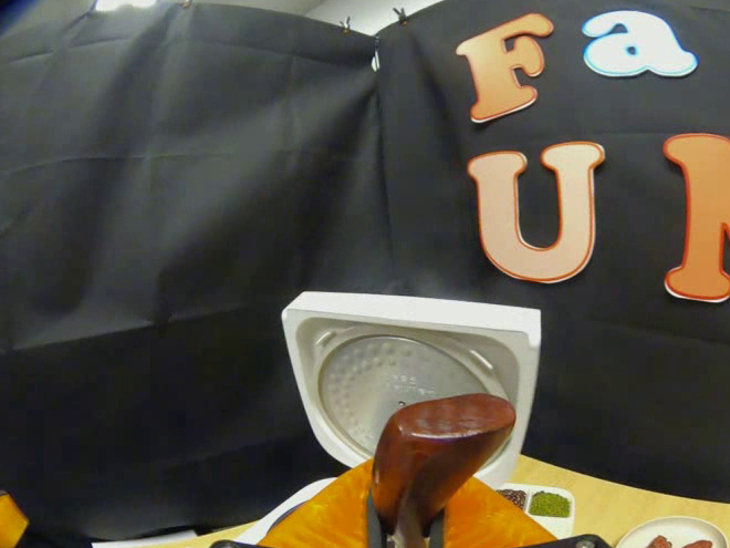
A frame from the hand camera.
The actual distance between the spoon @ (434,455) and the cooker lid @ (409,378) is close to 0.225 meters.
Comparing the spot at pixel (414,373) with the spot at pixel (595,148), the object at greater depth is the spot at pixel (595,148).
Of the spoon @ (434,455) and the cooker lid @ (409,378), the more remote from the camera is the cooker lid.
